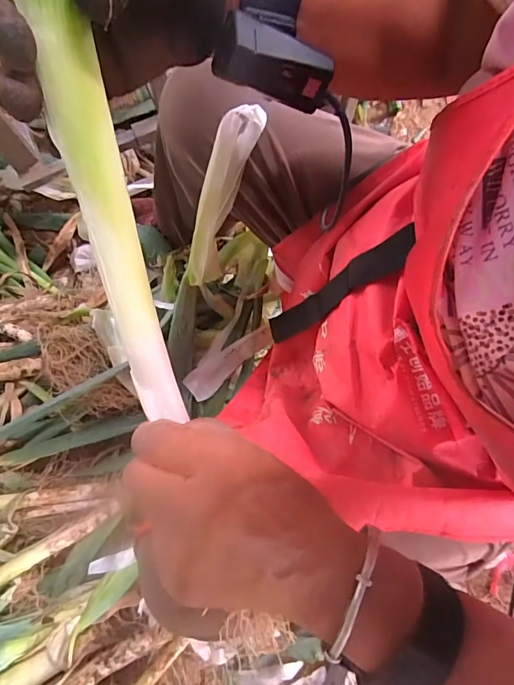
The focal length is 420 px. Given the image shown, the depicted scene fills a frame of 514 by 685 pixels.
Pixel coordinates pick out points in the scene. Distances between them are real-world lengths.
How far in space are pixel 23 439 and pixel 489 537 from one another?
2.119 ft

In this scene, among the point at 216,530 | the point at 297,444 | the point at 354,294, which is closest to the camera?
the point at 216,530

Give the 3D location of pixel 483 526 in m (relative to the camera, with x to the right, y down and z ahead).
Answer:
(0.175, 0.142, 0.325)

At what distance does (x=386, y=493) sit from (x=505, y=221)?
19.4 cm

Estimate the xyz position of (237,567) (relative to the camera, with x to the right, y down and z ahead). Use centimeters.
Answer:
(-0.9, 10.3, 19.2)

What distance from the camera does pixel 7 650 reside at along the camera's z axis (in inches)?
23.13

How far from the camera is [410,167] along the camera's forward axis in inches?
15.86

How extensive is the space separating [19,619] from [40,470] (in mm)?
205

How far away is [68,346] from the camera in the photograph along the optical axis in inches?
25.13

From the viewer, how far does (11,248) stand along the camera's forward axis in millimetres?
803

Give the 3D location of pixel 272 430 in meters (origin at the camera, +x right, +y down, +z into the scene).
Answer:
(0.013, 0.073, 0.348)

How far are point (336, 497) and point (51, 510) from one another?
1.687ft

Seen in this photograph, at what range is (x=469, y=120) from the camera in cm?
22.4

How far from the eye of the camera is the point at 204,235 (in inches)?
18.71

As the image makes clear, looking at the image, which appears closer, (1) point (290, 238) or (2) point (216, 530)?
(2) point (216, 530)

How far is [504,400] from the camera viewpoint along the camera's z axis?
23.1 cm

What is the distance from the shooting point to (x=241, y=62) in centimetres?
23.0

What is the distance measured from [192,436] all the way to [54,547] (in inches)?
21.12

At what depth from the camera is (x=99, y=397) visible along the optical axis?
63.9 centimetres

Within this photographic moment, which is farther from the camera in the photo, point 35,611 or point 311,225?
point 35,611

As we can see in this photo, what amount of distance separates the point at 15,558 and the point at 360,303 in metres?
0.60

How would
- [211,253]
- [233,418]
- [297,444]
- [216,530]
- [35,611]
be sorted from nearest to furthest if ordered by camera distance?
[216,530], [297,444], [211,253], [233,418], [35,611]

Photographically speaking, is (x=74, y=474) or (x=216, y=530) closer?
(x=216, y=530)
